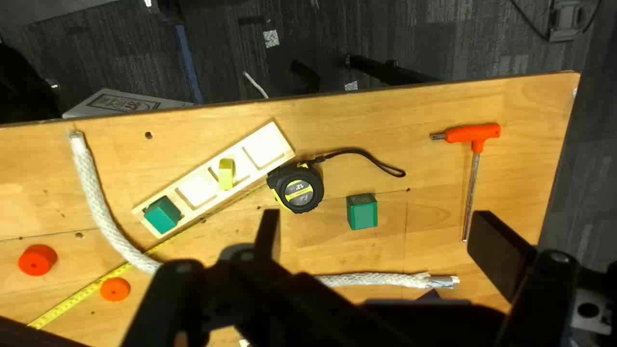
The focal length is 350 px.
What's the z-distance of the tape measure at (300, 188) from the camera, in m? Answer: 0.438 metres
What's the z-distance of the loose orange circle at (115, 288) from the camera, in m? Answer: 0.506 metres
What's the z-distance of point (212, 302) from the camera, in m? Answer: 0.111 metres
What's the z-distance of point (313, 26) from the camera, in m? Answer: 1.237 metres
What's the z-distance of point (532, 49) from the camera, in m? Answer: 1.397 metres
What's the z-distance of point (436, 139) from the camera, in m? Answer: 0.462 metres
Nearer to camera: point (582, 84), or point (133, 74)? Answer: point (133, 74)
